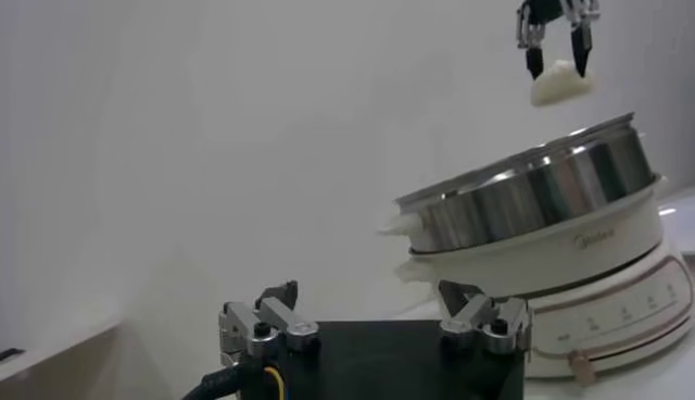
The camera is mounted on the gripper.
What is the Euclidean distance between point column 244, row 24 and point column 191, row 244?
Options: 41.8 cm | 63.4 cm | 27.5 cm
41.8 cm
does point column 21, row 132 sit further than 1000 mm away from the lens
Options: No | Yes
No
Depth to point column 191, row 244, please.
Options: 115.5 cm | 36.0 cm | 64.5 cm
64.5 cm
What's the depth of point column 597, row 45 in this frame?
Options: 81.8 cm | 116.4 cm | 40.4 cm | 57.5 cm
81.8 cm
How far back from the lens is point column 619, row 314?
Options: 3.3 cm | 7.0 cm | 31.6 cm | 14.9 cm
31.6 cm
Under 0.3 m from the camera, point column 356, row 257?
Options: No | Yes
No
